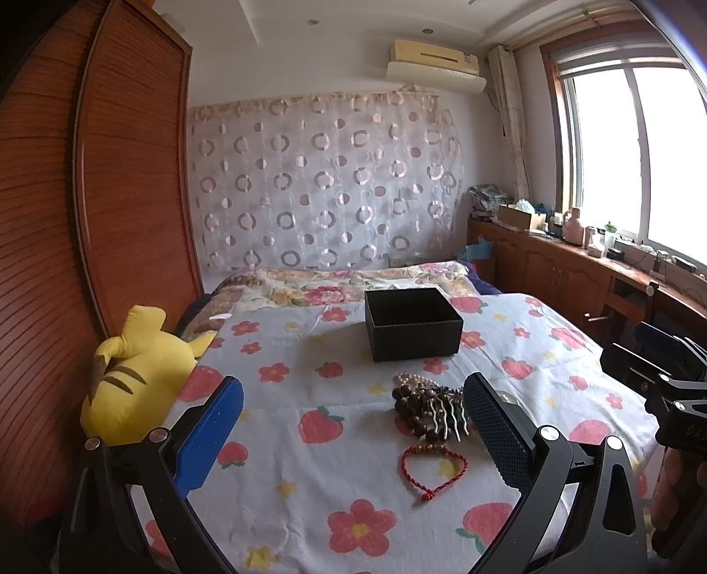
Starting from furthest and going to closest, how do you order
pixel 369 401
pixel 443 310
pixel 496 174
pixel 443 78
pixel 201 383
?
1. pixel 496 174
2. pixel 443 78
3. pixel 443 310
4. pixel 201 383
5. pixel 369 401

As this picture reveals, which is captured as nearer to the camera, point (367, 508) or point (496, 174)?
point (367, 508)

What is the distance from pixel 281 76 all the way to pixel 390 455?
2488 millimetres

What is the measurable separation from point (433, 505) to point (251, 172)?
2268 mm

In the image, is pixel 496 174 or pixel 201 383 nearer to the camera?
pixel 201 383

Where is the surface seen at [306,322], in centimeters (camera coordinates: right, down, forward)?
(-8.4, 3.9, 48.7)

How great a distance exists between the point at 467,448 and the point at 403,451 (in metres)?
0.065

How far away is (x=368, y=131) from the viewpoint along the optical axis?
6.149ft

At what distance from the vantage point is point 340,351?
1.309 ft

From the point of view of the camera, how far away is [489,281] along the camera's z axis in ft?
6.408

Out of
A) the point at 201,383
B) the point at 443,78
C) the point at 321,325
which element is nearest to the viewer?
the point at 201,383

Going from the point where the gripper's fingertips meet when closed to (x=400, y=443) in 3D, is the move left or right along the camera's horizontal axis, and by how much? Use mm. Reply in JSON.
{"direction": "right", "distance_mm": 48}

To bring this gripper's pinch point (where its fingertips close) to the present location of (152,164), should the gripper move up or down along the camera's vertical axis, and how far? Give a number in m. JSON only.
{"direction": "up", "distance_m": 0.577}

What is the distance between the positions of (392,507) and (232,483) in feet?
0.482

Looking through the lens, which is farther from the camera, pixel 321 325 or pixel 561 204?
pixel 561 204

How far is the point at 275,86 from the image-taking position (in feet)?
5.357

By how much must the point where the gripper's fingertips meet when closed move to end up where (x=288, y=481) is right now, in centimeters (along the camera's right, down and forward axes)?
(-5.9, 13.0, 7.2)

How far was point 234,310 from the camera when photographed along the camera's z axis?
1053 millimetres

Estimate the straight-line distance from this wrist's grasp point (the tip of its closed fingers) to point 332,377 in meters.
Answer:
0.225

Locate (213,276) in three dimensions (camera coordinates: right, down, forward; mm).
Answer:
(-1224, -214, 2162)

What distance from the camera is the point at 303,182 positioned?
78.14 inches

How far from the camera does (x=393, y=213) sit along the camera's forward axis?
2168 mm

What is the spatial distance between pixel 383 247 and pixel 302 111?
53.10 inches

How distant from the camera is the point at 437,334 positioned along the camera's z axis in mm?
356

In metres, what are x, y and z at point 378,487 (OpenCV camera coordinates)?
(0.023, 0.164, 0.197)

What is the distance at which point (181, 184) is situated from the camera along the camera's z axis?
102.3cm

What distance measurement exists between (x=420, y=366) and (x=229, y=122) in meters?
2.305
